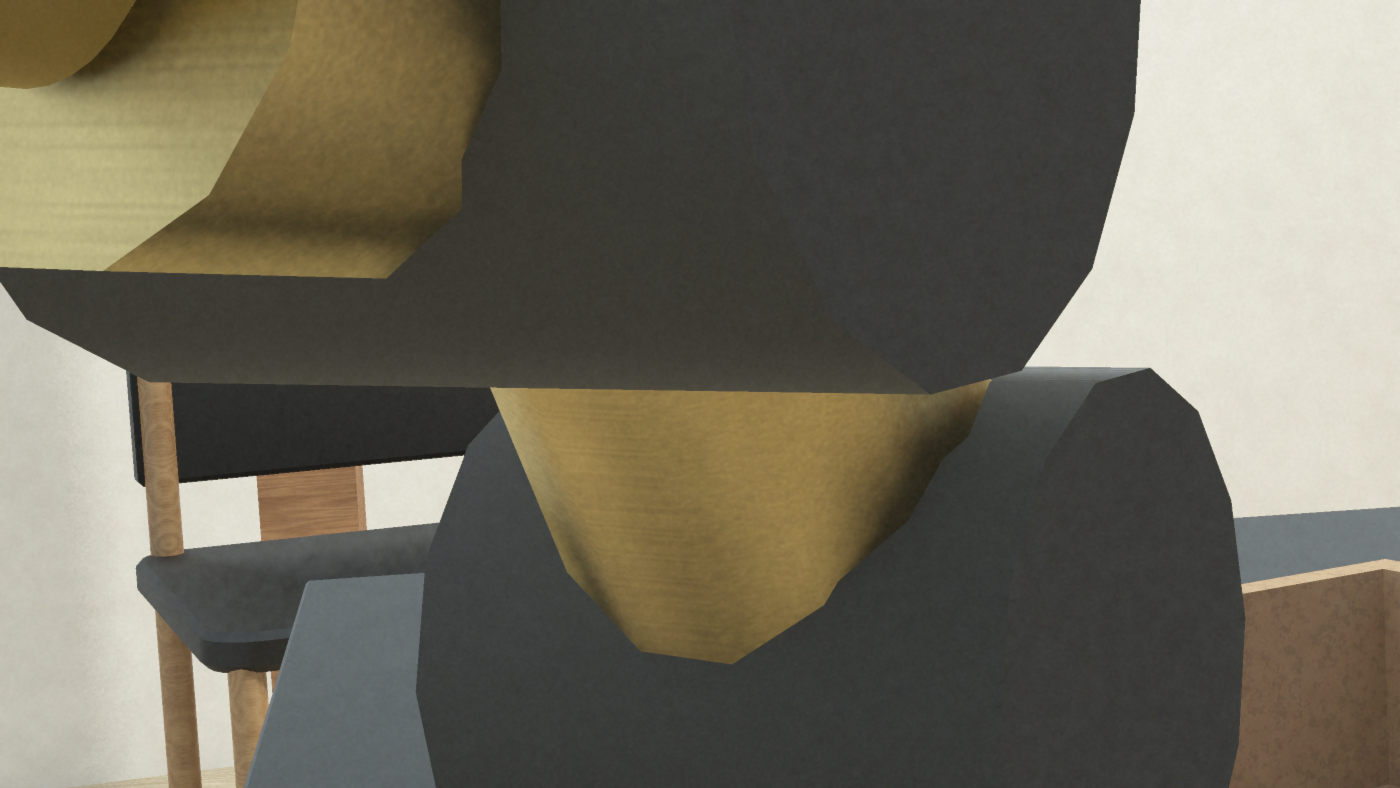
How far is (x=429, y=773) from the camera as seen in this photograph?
1.060 meters

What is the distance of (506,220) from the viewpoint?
0.304 metres

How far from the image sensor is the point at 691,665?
0.477 meters

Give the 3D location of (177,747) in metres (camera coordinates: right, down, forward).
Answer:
(-0.443, 0.300, 2.475)

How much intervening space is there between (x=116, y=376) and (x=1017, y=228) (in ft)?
10.899

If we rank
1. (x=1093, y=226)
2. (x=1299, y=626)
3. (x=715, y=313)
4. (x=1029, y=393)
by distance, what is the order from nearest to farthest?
(x=715, y=313)
(x=1093, y=226)
(x=1029, y=393)
(x=1299, y=626)

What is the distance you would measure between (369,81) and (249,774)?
2.707ft

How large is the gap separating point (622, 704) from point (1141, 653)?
0.088m

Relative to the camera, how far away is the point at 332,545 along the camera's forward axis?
246.4 centimetres

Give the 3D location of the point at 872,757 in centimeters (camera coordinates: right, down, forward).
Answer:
(2.7, 5.7, 46.0)

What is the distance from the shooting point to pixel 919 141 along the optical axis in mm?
311

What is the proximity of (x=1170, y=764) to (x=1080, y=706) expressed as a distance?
0.133ft

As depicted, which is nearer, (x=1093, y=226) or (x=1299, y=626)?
(x=1093, y=226)

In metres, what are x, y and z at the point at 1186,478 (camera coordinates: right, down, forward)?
(0.085, 0.015, 0.509)

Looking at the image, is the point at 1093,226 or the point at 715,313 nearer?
the point at 715,313

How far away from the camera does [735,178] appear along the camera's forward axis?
0.938ft

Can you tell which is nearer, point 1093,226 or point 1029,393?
point 1093,226

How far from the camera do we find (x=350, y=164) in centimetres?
29.0

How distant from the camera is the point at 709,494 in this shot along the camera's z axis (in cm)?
45.5

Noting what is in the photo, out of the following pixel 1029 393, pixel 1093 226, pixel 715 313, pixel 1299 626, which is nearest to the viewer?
pixel 715 313

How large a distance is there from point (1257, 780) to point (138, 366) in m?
0.632

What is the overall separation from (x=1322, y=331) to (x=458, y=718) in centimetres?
371.1

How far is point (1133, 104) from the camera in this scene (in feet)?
1.182
